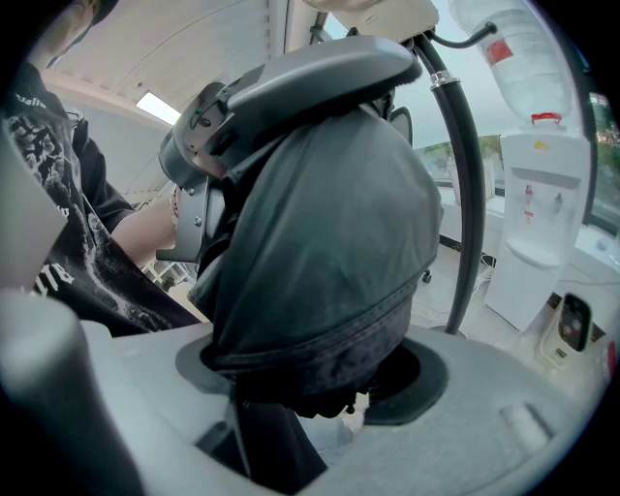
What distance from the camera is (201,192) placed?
2.71 inches

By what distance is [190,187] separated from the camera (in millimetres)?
70

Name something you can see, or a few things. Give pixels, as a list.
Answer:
- white water dispenser (538, 213)
- seamed fabric (329, 232)

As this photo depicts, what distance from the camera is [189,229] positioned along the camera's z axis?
6.8 cm

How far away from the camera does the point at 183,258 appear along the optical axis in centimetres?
6.8

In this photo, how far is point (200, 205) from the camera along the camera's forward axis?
2.69 inches

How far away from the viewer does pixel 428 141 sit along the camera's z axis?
86.1cm

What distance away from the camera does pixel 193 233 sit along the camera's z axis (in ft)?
0.22

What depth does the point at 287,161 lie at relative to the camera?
71 millimetres
